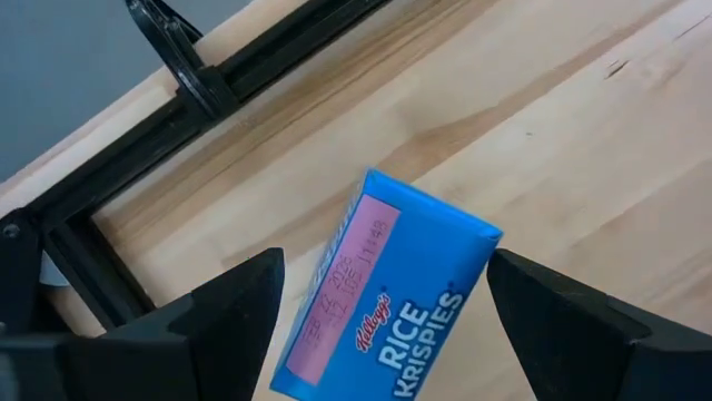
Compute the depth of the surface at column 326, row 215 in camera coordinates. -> 21.9cm
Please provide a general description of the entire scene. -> A small blue box with a pink panel rests between two dark gripper fingers above a light wooden surface. A black frame runs along the left side of the view, with a black loop attached to it. A grey area is visible beyond the edge of the wood in the upper left corner.
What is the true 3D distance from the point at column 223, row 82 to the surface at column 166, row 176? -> 7.2cm
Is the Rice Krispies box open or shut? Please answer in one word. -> Shut
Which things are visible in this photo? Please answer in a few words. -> Cereal box, gripper fingers, black frame, wooden surface
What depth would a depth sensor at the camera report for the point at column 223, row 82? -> 18.7cm
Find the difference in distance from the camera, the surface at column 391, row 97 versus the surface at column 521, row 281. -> 12.5cm
